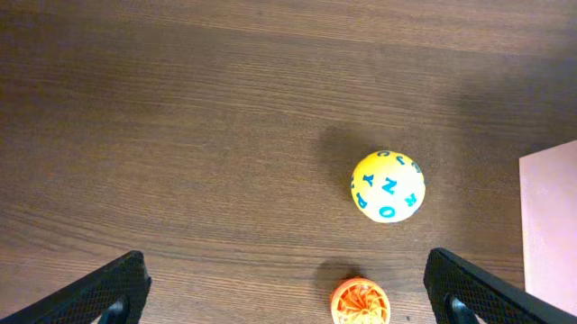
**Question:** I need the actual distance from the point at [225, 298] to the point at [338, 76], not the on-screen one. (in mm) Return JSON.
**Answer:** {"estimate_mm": 266}

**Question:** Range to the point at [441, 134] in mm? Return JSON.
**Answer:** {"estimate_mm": 322}

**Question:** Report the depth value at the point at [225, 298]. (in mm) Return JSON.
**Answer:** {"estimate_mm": 283}

